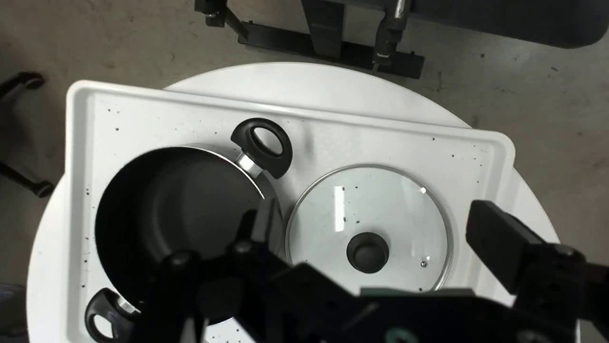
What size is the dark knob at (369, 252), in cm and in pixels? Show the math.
True size ≈ 5.6 cm
Endpoints: (348, 242), (386, 261)
Size in pixels = √((386 − 348)² + (261 − 242)²) = 42 px
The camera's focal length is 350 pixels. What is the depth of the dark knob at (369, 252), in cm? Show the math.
Distance from the camera = focal length × true size ÷ size in pixels = 350 × 5.6 ÷ 42 = 46.7 cm
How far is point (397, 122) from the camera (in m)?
0.488
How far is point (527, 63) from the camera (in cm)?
111.2
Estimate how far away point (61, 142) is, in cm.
145.0
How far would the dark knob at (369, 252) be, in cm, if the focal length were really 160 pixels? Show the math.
Distance from the camera = focal length × true size ÷ size in pixels = 160 × 5.6 ÷ 42 = 21.3 cm
